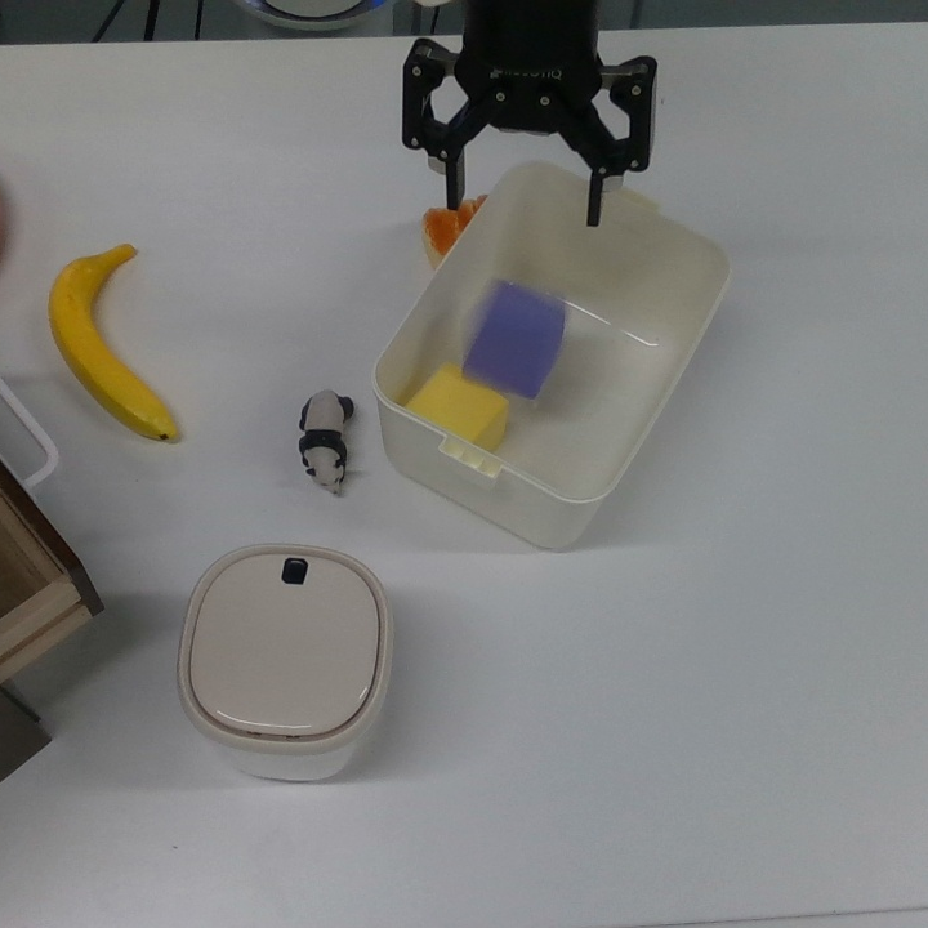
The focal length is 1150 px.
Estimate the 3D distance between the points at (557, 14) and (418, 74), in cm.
9.9
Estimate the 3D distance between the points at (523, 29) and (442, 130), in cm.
11.2
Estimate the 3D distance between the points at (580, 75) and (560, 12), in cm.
5.1
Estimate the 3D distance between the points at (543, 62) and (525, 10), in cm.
3.1
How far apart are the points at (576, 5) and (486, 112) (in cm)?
8.7
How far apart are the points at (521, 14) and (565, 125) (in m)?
0.08
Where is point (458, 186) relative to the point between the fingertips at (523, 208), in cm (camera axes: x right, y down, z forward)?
-4.2, -1.2, -0.6
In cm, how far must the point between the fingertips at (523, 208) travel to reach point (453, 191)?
4.7
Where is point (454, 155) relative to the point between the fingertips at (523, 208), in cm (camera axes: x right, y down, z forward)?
-4.5, -2.7, -2.5
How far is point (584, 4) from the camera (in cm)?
59.4
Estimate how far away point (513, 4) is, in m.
0.59
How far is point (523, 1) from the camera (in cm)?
58.3
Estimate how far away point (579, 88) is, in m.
0.64
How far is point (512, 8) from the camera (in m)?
0.59
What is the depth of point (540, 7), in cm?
58.4
